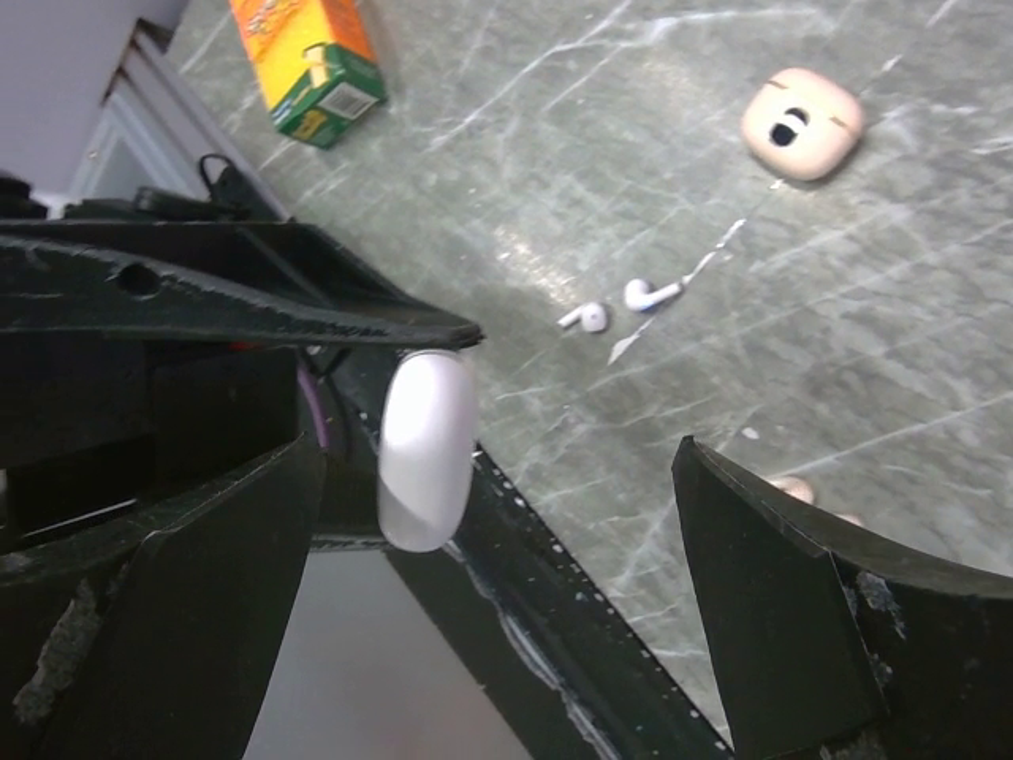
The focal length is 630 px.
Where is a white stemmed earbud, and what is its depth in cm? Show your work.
Pixel: (641, 296)
Edge pixels: (624, 295), (678, 295)
Size in pixels = 678 − 624 = 54 px
Real size ≈ 3.0 cm
Distance from the camera = focal length × real size / size in pixels = 630 × 3.0 / 54 = 35.0 cm
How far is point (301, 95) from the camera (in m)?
0.42
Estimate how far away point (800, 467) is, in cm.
32.8
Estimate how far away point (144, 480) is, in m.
0.19
